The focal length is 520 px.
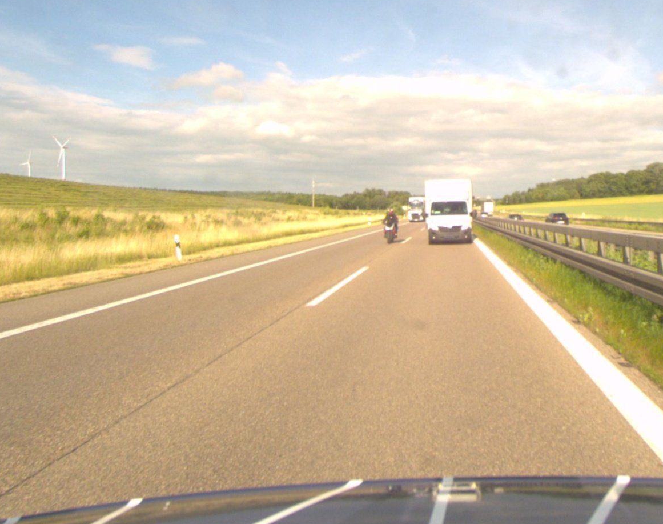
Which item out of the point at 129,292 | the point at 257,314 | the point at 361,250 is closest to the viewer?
the point at 257,314

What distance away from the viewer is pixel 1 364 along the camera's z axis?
7462 mm

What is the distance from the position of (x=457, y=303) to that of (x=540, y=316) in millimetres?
1767

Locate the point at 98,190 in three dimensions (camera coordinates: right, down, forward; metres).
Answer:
(-32.29, -10.98, 85.53)

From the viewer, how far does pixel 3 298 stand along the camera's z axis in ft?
46.8

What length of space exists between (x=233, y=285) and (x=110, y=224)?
102 ft

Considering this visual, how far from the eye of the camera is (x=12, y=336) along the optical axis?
30.4 ft

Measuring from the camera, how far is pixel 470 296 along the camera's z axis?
9.68 m

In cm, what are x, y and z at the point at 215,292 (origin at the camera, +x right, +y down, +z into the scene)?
(-234, 64, 1258)

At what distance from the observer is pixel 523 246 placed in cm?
1516

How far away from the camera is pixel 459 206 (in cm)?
2515

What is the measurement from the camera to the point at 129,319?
994 cm

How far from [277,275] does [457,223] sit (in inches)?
419

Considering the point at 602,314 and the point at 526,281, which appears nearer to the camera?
the point at 602,314

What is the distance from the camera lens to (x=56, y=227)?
37.9 metres

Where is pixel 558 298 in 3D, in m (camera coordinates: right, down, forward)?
(3.95, 0.65, 8.40)

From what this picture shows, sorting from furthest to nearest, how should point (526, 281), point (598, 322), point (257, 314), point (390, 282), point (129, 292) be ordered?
point (129, 292)
point (390, 282)
point (526, 281)
point (257, 314)
point (598, 322)

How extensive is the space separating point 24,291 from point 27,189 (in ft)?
201

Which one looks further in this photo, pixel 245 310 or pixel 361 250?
pixel 361 250

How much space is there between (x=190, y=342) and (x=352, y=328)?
216 cm

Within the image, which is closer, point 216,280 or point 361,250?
point 216,280

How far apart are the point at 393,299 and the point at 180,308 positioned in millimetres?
3930

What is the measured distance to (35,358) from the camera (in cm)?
759
